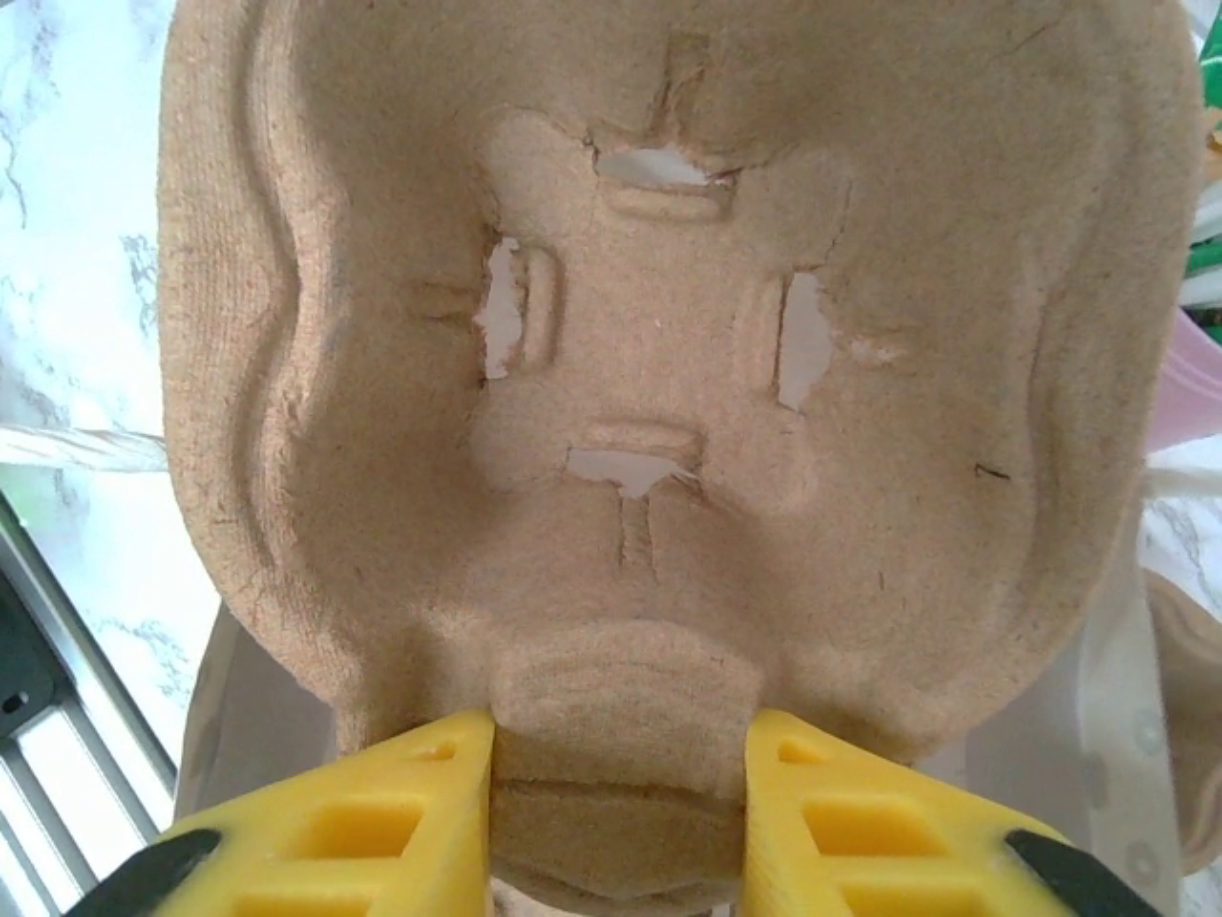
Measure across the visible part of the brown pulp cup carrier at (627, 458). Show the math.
True size ~ 10.5 cm
Opposite edges: (170, 458), (1138, 458)
Size in the image = 1138 - 170 = 968 px
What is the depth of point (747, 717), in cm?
8.6
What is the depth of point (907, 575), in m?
0.097
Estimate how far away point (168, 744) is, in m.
0.333
